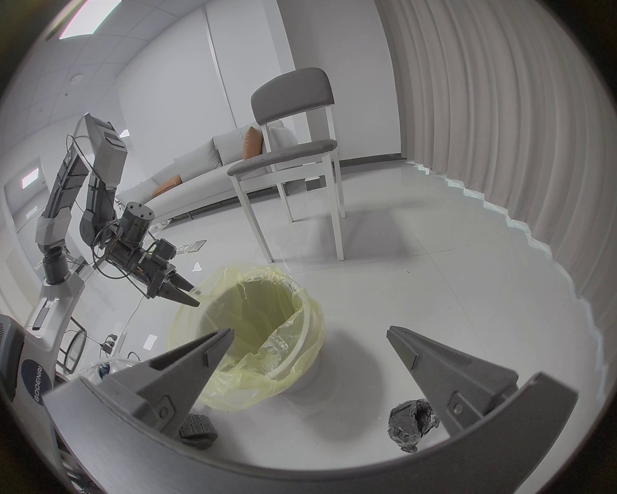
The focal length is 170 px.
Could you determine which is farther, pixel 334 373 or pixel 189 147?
pixel 189 147

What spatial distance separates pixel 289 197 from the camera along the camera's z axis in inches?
57.27

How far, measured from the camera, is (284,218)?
112.6cm

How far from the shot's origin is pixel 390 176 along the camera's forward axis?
1410mm

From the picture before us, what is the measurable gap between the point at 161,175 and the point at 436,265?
10.649ft

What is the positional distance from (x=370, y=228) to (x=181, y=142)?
8.851 feet

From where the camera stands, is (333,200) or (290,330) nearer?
(290,330)

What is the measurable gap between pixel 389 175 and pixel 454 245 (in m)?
1.12

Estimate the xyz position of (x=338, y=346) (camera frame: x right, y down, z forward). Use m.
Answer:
(0.084, 0.270, 0.412)

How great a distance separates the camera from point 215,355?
68mm

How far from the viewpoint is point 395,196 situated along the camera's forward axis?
1.05 m

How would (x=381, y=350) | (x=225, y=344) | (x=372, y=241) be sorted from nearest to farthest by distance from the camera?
(x=225, y=344) < (x=381, y=350) < (x=372, y=241)

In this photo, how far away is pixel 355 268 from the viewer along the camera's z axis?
2.052 ft

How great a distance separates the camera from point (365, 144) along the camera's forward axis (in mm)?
1802

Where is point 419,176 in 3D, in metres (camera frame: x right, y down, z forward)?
(1.046, -0.667, 1.289)

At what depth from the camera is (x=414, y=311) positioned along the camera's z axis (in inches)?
16.77

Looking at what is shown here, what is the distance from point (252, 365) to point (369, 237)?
0.70 metres

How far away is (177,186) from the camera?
167.4 cm

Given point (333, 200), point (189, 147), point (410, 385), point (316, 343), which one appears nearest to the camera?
point (316, 343)

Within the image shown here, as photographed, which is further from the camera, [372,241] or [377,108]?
[377,108]

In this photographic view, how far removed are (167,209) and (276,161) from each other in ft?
6.39

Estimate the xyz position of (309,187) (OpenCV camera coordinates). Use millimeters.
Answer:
(22, -551, 1471)

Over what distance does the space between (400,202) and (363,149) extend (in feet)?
4.23
